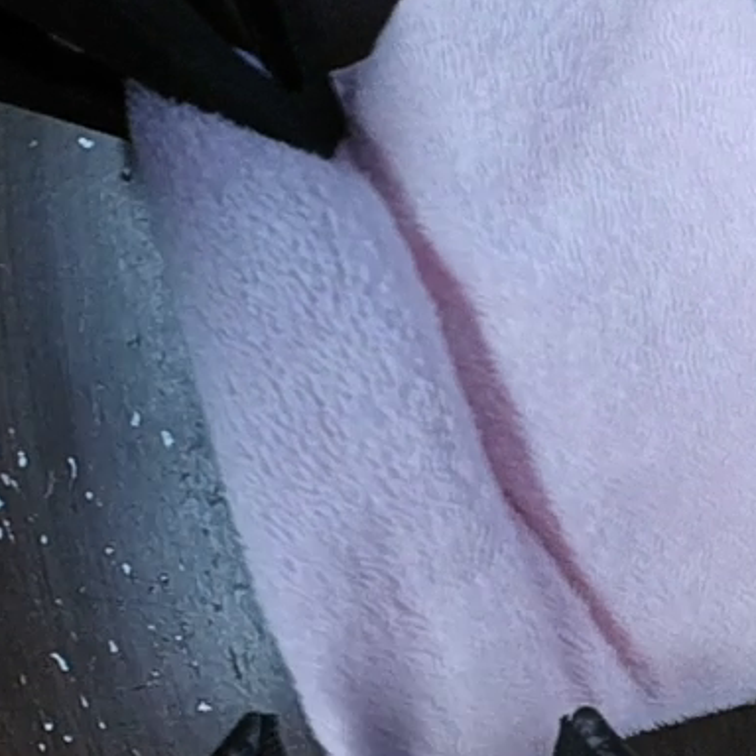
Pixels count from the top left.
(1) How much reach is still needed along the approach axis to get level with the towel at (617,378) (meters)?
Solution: The towel at (617,378) is 0.046 meters ahead.
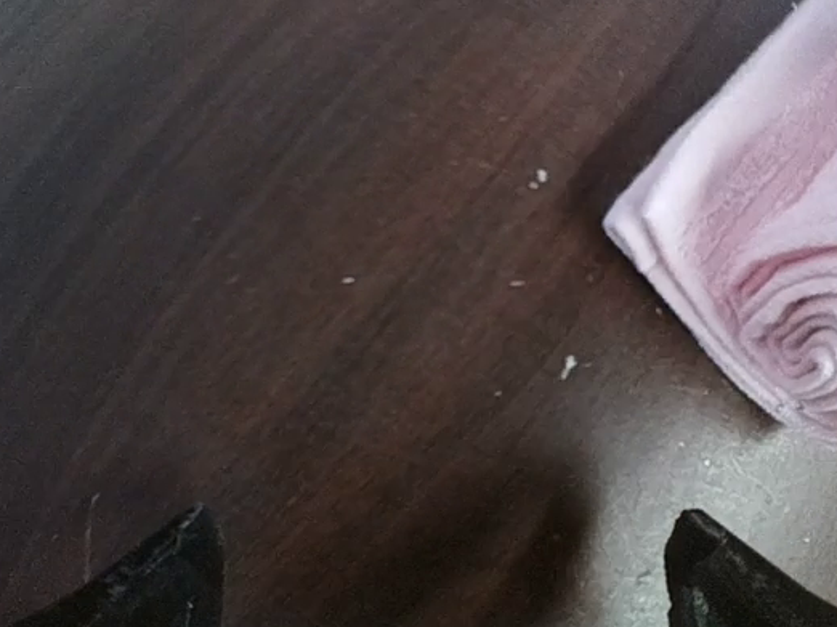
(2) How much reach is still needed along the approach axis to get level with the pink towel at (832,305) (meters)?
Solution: The pink towel at (832,305) is 0.009 meters ahead.
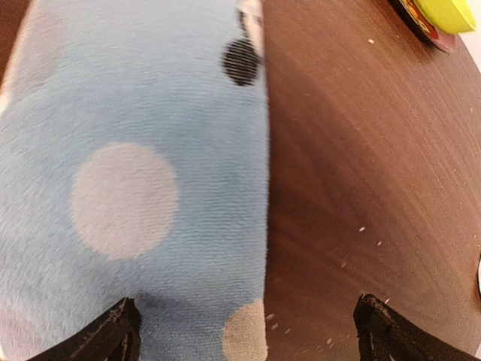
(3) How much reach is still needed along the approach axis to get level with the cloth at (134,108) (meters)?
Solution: The cloth at (134,108) is 0.043 meters ahead.
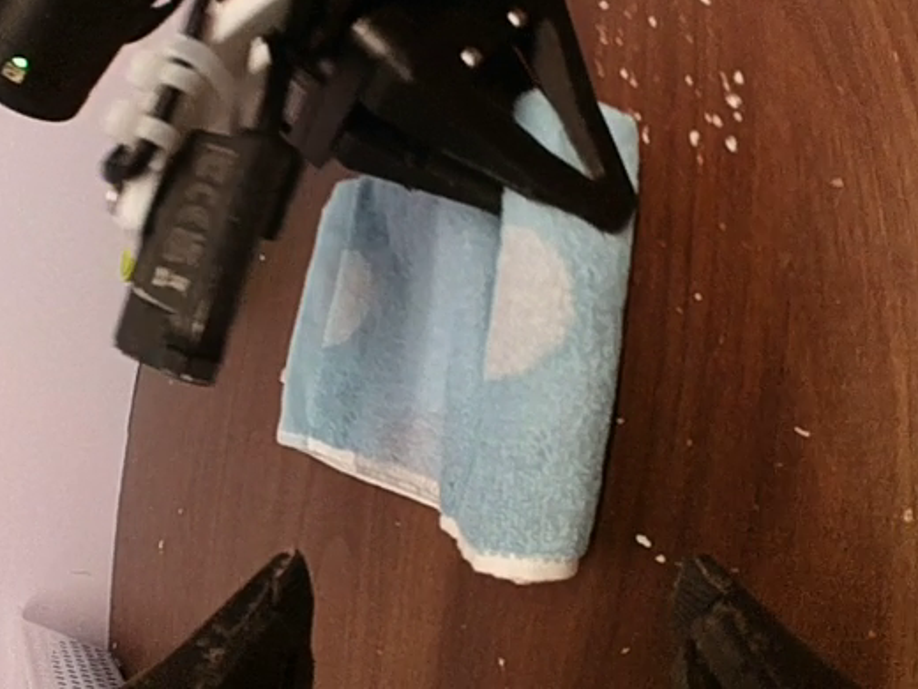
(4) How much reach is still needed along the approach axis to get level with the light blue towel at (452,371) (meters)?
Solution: The light blue towel at (452,371) is 0.106 meters ahead.
